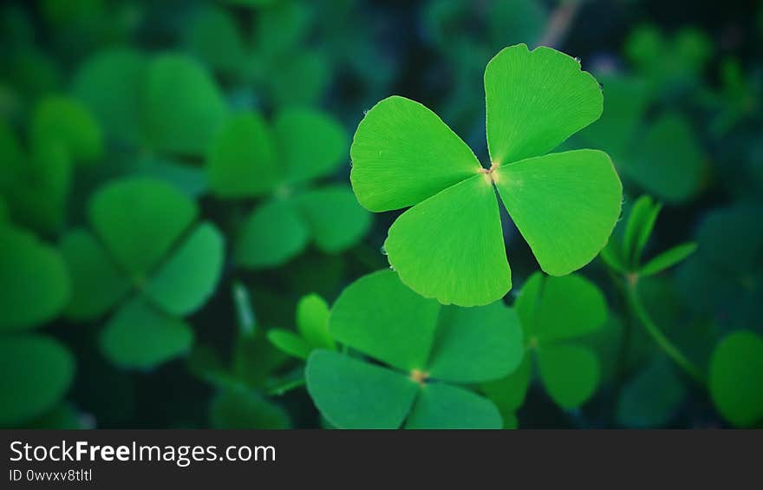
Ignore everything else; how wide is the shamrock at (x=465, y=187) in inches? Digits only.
1.0

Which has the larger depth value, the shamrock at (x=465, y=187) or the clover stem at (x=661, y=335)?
clover stem

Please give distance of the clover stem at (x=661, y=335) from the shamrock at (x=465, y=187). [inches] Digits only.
1.7

